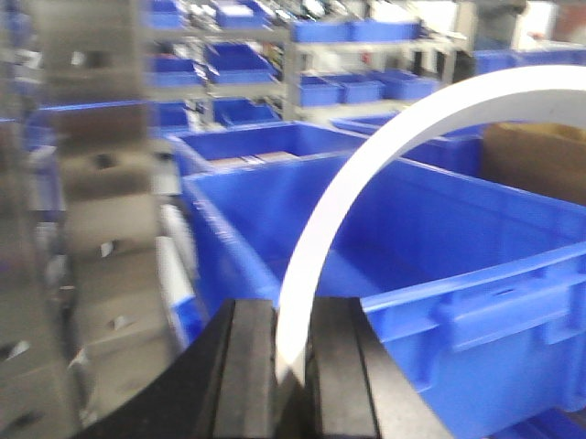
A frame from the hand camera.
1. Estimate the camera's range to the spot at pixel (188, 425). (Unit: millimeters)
Measured from the camera, the spot at pixel (188, 425) is 68mm away.
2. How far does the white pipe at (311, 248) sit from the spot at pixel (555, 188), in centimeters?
The distance of the spot at pixel (555, 188) from the white pipe at (311, 248) is about 64.2cm.
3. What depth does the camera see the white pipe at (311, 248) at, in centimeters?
The white pipe at (311, 248) appears at a camera distance of 11.4cm.
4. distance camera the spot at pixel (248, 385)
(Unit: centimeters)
The spot at pixel (248, 385) lies at roughly 8.0cm from the camera.
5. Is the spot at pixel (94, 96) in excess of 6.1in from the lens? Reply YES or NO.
YES.
